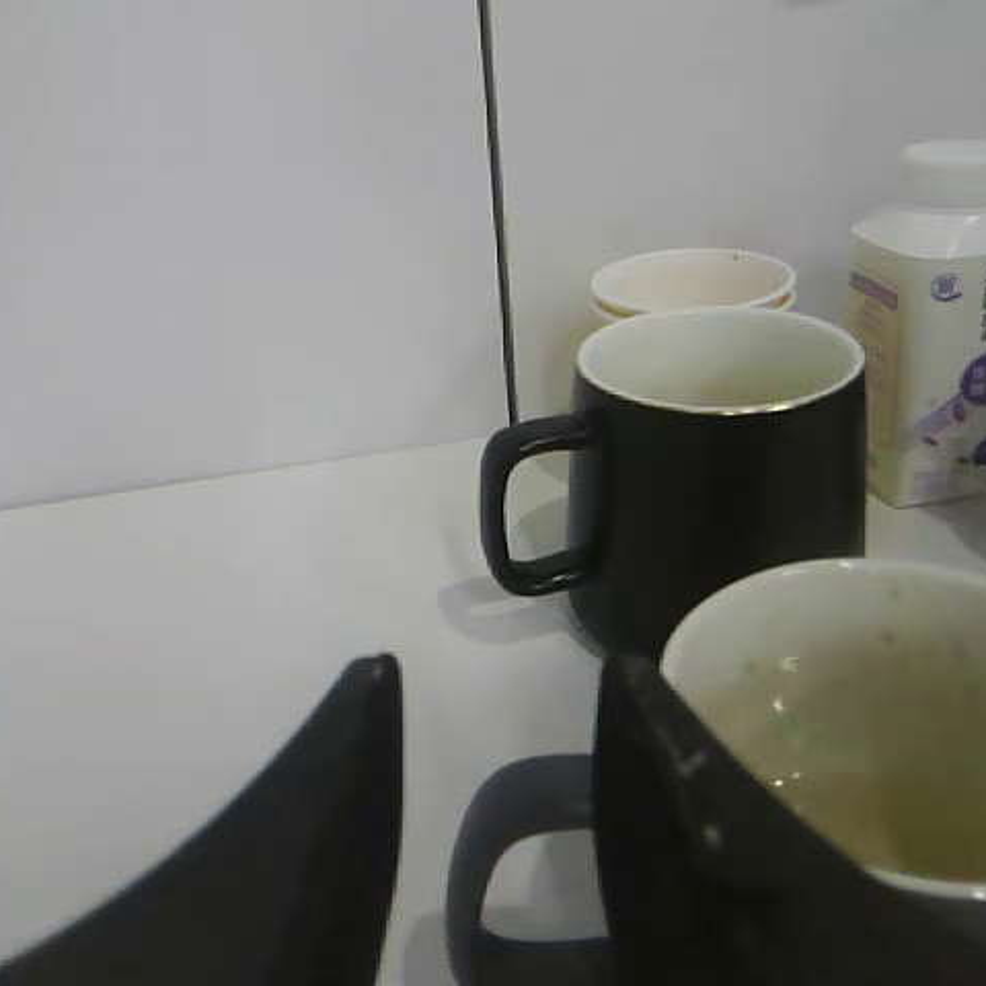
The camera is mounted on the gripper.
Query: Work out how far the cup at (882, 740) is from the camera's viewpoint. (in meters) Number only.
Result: 0.201
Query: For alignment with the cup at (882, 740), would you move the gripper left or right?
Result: right
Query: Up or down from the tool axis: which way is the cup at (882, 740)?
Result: down
